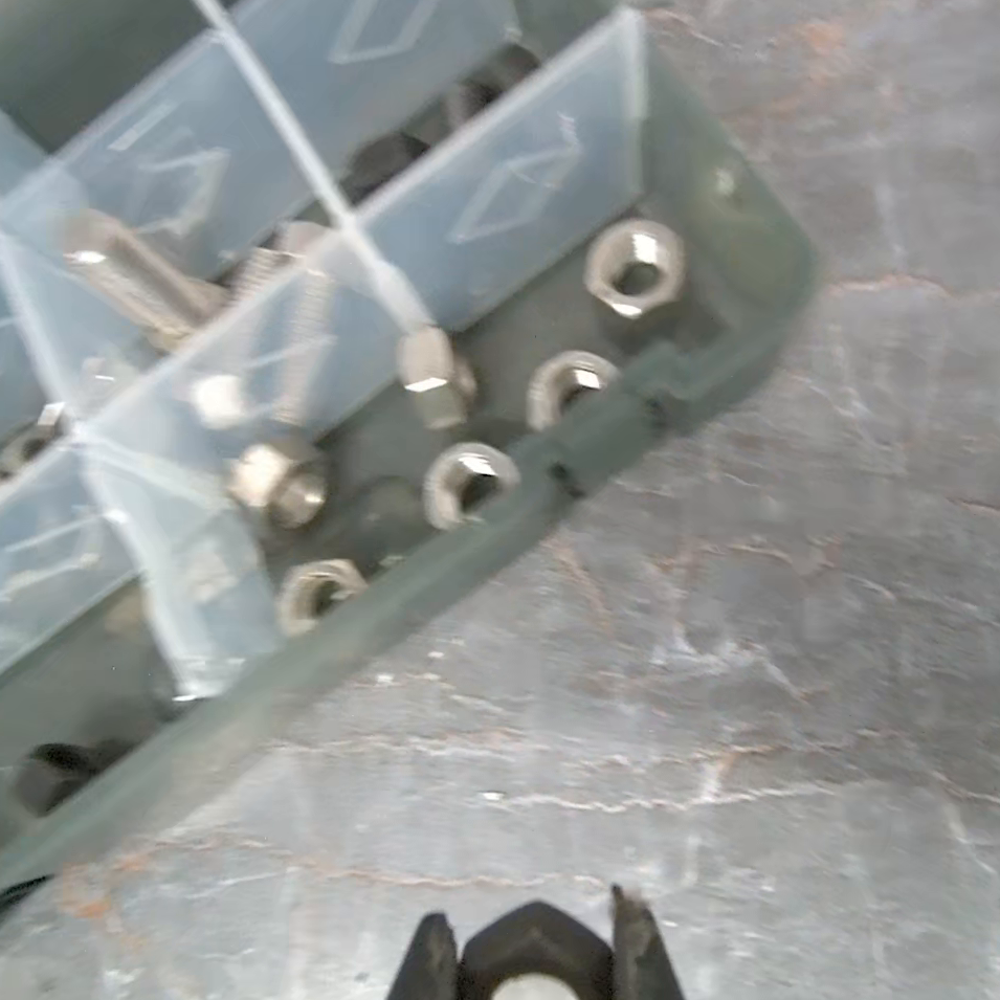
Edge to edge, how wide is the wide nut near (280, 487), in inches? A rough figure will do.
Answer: About 1in across.
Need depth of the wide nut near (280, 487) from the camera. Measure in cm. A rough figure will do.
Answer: The depth is 18cm.
